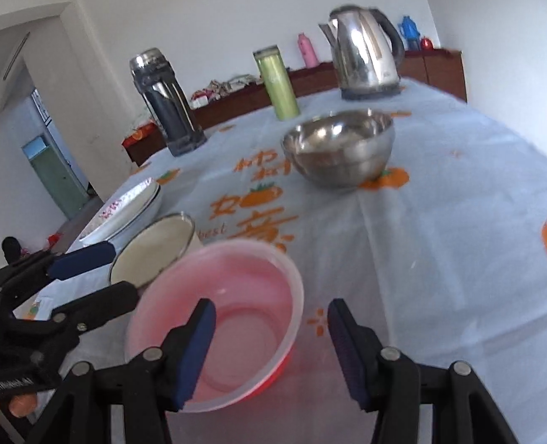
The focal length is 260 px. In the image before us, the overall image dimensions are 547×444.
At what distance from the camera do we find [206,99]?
92.65 inches

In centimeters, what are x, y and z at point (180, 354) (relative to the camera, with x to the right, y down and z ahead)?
(-3.0, 4.2, 7.0)

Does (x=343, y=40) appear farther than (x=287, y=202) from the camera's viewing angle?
Yes

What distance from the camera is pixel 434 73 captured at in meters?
1.663

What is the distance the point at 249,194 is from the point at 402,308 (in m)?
0.240

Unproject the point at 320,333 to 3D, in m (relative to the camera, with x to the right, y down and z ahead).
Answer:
(0.030, 0.072, 0.153)

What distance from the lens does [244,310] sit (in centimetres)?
18.4

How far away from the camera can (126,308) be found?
4.70 inches

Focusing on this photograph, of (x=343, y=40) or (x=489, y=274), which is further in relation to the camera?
(x=343, y=40)

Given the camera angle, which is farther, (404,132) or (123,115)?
(123,115)

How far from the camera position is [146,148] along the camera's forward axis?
2529mm

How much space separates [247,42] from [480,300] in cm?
275.4

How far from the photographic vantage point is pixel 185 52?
7.250 ft

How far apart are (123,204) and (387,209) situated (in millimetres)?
464

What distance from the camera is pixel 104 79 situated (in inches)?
93.04

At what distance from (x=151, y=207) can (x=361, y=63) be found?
21.20 inches

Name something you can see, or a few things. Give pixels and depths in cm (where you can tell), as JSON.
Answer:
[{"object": "translucent pink bowl", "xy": [244, 284], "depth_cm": 17.8}, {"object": "white bowl", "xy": [156, 251], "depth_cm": 27.1}, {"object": "tablecloth", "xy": [466, 225], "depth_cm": 17.2}, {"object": "steel bowl", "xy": [340, 146]}]

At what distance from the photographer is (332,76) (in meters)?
1.952
